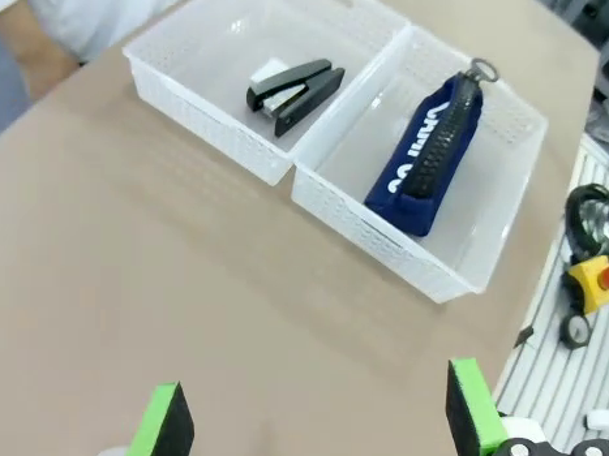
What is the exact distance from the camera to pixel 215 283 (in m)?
0.439

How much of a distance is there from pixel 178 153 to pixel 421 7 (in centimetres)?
49.5

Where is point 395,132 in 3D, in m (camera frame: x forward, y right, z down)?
(0.572, 0.114, -0.119)

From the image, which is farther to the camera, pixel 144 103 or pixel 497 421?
pixel 144 103

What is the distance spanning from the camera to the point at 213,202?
1.558 ft

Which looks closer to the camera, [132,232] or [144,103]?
[132,232]

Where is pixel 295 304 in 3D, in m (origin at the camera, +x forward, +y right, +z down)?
(0.448, -0.008, 0.073)

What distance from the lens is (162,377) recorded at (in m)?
0.389

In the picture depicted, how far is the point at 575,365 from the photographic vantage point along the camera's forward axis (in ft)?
2.122

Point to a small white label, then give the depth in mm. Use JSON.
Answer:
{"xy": [269, 69], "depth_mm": 571}

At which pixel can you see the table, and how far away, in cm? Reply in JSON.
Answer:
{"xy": [111, 272], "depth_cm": 41.9}

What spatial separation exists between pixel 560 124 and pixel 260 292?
55.7 cm

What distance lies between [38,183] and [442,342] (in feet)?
1.485

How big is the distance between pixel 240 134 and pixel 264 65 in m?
0.172

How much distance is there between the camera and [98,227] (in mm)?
434

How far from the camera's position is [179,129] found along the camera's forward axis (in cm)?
50.5

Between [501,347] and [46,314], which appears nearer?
[46,314]

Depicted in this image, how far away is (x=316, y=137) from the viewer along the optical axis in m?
0.451

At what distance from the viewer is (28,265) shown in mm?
401
